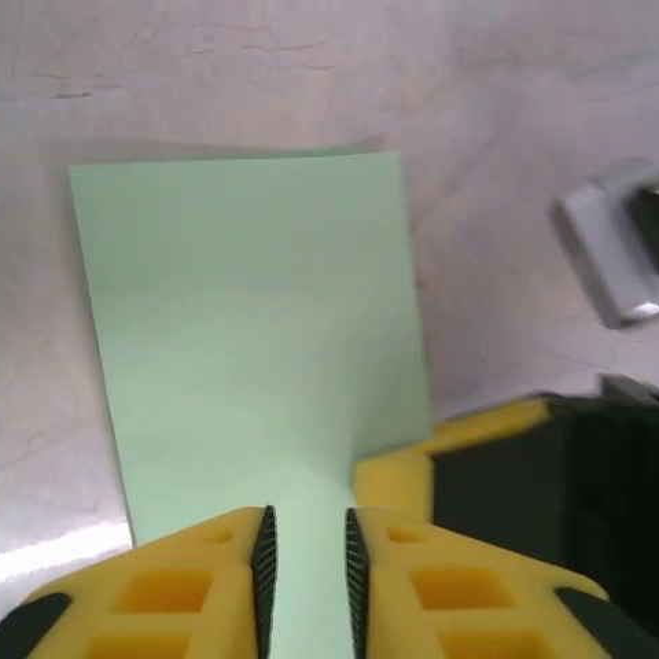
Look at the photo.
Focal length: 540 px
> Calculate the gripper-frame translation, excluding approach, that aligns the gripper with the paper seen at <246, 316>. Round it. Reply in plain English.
Needs 2 centimetres to the left and 0 centimetres up to point at the paper seen at <246, 316>.
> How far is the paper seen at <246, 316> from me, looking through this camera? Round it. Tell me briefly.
16 centimetres from the camera.
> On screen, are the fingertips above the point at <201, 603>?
Yes.
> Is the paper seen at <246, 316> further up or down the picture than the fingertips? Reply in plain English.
In the picture, the paper seen at <246, 316> appears further up.
